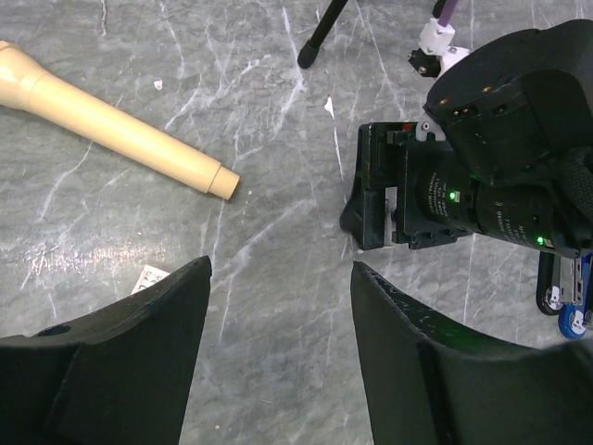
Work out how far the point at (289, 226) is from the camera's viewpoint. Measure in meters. roughly 0.359m
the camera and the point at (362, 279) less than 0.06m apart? no
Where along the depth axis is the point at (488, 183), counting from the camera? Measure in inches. roughly 7.4in
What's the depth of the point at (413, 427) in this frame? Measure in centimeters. roughly 7.2cm
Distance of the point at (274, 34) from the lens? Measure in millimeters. roughly 395mm
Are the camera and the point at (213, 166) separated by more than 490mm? no
